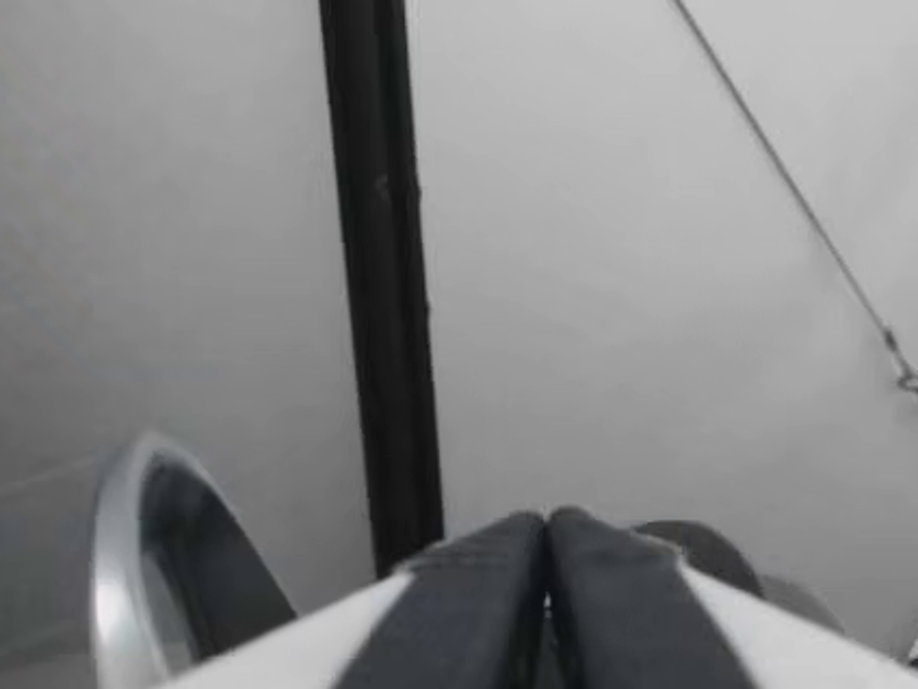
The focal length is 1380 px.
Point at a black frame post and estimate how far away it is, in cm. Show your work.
Pixel: (375, 295)
Endpoints: (347, 270), (421, 262)
Size in the image = sqrt((421 - 347)^2 + (270 - 262)^2) = 74 px
Physical size ≈ 2.4 cm
Distance from the camera = focal length * physical size / size in the image = 1380 * 2.4 / 74 = 44.8 cm
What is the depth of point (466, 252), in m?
0.473
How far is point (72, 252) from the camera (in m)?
0.375
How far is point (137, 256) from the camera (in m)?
0.390
